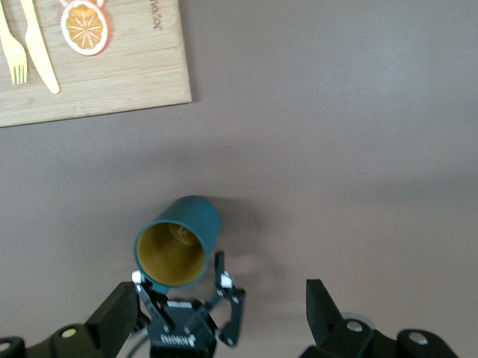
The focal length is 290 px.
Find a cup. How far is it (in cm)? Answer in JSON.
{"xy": [175, 245], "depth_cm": 37.8}
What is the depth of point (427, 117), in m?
0.34
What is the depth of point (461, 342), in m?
0.40
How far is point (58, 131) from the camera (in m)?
0.39
